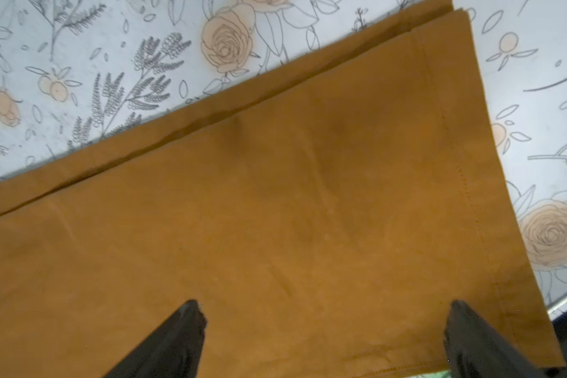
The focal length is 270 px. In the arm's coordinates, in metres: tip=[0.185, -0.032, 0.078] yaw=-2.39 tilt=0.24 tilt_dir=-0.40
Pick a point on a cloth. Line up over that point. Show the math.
Cloth: pixel (307, 202)
Going straight down, the gripper lands at: (336, 224)
Gap right in the image ≈ -0.017 m
Gap up in the image ≈ 0.011 m
Image right, in the arm's axes = (cos(yaw), sin(yaw)) = (cos(-2.39), sin(-2.39)) = (-0.731, -0.683)
Image up, in the arm's axes = (-sin(yaw), cos(yaw)) = (0.683, -0.731)
Move = gap right · image right + gap up · image up = -0.017 · (-0.731, -0.683) + 0.011 · (0.683, -0.731) = (0.020, 0.004) m
Target = tip + move = (0.185, -0.032) + (0.020, 0.004) = (0.205, -0.028) m
Distance to move = √(0.020² + 0.004²) = 0.02040 m
Lined up before the move (within 0.02 m)? 0.02040 ≥ 0.02, so no
